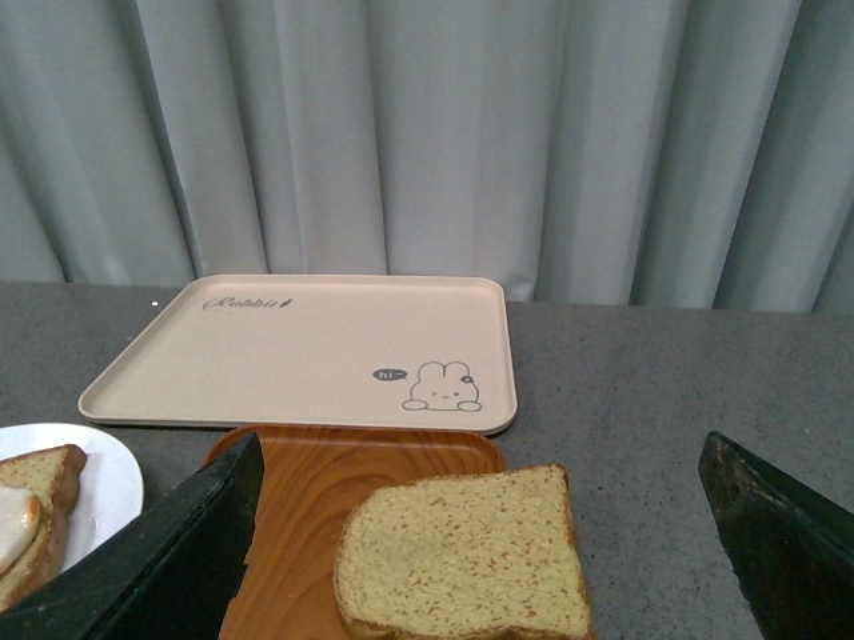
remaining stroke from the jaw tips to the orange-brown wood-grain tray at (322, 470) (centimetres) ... 21.4
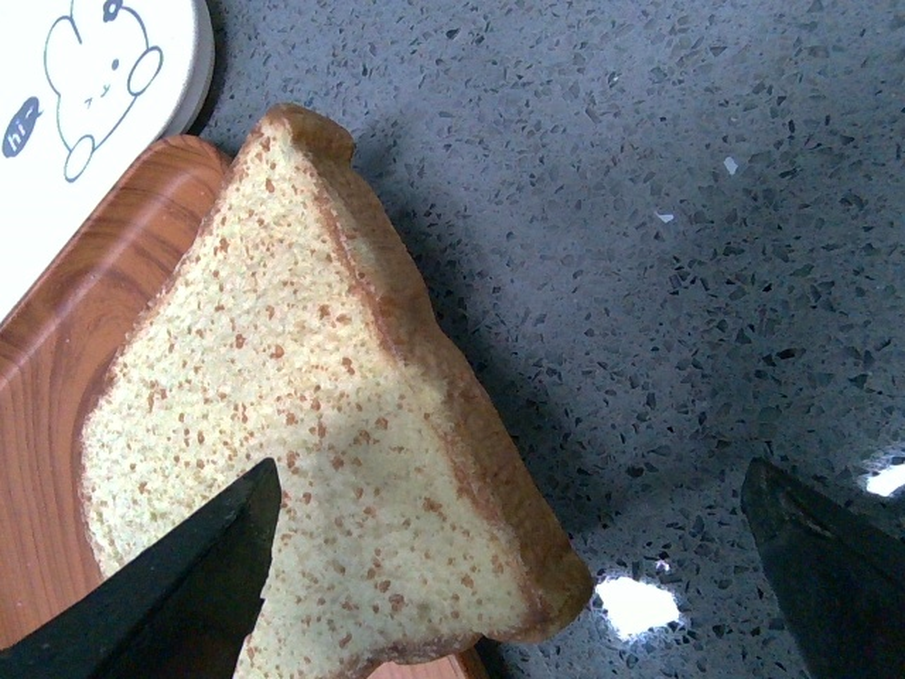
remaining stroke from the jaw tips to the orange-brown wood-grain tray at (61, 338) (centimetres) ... 11.0
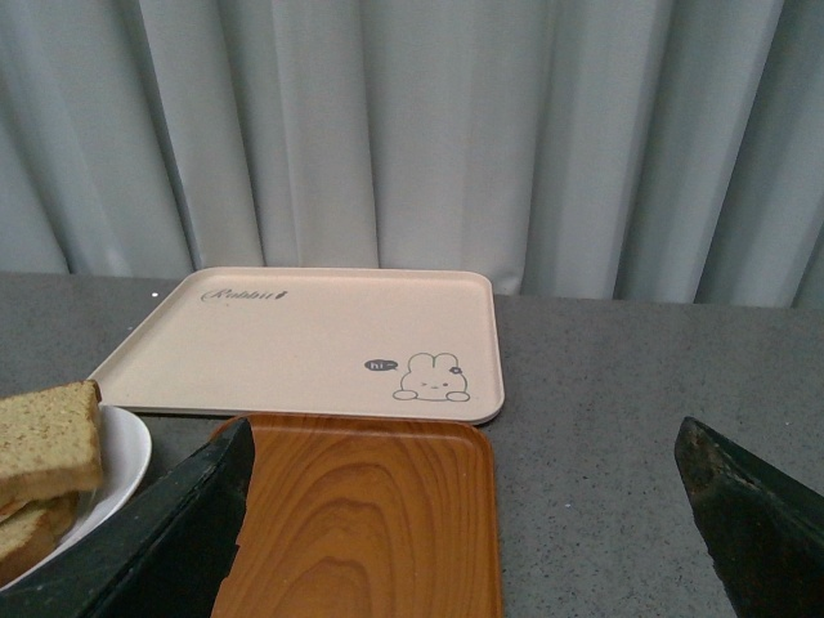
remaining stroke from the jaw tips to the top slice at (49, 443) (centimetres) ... 17.2
